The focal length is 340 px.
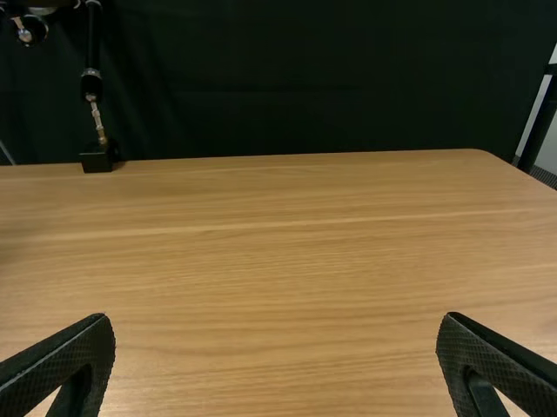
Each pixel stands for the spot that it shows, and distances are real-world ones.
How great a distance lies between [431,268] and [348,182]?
0.212m

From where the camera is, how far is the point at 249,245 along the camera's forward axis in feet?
1.271

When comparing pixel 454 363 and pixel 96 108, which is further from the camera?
pixel 96 108

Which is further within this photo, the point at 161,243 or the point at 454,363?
the point at 161,243

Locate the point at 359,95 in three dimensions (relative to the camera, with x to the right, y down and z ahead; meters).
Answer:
(0.175, -0.233, 0.681)

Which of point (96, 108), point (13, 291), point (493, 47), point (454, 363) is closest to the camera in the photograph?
point (454, 363)

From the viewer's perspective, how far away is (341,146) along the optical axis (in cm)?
73.1

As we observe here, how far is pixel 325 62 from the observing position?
0.643 metres

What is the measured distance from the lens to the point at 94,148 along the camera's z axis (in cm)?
56.9

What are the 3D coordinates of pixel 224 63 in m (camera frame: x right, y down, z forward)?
(-0.091, -0.274, 0.628)

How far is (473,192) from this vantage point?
498 millimetres

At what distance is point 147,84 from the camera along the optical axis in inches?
24.93

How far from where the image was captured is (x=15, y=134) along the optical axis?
25.61 inches

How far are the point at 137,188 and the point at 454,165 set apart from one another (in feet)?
1.725

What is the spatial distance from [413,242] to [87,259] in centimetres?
36.6

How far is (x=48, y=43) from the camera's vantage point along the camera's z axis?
58.4 centimetres

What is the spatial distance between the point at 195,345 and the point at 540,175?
184.2cm
